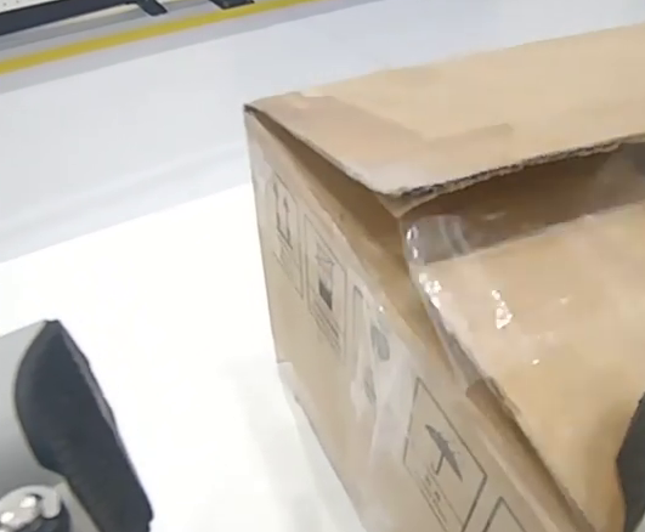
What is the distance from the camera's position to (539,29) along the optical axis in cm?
225.2

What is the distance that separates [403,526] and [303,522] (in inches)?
3.32

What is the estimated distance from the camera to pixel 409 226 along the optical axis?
0.161 metres

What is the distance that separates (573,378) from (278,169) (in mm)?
121

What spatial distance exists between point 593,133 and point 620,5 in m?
2.763

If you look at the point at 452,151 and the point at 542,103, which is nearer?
the point at 452,151

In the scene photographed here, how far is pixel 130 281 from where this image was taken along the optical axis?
399 millimetres

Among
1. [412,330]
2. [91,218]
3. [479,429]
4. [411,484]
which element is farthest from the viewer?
[91,218]

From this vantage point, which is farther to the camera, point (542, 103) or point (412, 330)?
point (542, 103)

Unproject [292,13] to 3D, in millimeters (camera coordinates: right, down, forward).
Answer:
(-111, -954, 2336)

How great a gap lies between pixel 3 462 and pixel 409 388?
10.4 cm

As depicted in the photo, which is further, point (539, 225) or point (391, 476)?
point (391, 476)

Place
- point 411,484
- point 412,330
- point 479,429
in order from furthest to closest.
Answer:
point 411,484
point 412,330
point 479,429

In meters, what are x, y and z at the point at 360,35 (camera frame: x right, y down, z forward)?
(0.140, -0.825, 2.188)

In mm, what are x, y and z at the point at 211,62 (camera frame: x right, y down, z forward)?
(-361, -669, 2032)

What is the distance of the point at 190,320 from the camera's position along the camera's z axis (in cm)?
37.3

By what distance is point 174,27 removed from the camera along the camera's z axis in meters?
2.235

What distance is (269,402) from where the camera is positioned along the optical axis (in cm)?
32.6

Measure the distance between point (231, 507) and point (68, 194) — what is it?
1.380 meters

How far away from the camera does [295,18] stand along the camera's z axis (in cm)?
228.9

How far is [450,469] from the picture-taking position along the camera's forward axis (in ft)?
0.489

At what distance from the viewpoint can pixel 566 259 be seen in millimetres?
155

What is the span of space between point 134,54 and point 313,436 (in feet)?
6.679
